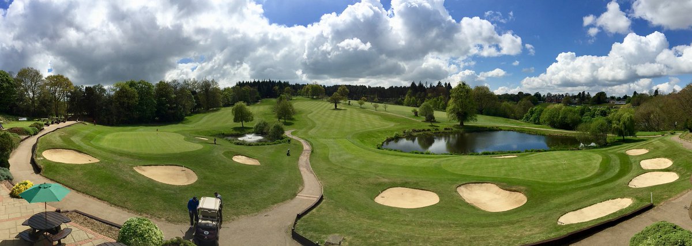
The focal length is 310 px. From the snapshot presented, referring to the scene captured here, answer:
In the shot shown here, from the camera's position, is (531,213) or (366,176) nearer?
(531,213)

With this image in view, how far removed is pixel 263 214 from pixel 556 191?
2169cm

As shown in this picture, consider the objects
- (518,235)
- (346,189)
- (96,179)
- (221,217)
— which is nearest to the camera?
(518,235)

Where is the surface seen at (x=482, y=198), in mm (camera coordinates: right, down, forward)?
(11215, 6212, 25750)

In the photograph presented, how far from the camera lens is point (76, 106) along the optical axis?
70.4m

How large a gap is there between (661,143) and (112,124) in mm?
95337

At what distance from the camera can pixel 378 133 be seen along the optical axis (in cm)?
7694

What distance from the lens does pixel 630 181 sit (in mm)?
24688

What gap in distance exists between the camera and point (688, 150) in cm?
2902

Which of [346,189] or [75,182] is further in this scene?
[346,189]

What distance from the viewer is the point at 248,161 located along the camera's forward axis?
3641 cm

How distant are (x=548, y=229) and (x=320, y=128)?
65181 mm

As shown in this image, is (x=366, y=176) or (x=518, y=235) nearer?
(x=518, y=235)

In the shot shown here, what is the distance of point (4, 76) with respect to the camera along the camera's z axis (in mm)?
58688

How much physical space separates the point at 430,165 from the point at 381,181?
352 inches

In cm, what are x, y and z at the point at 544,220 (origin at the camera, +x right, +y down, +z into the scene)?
(1090, 540, 1723)

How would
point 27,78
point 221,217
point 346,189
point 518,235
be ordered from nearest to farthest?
point 518,235, point 221,217, point 346,189, point 27,78

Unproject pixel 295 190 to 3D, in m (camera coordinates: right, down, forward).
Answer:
(-4.26, 5.74, 26.42)

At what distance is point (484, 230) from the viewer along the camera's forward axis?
1664cm

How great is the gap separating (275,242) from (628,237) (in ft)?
52.9

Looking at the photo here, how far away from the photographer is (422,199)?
25.6 metres

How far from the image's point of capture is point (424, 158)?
41125 millimetres

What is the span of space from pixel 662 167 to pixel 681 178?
6273 millimetres
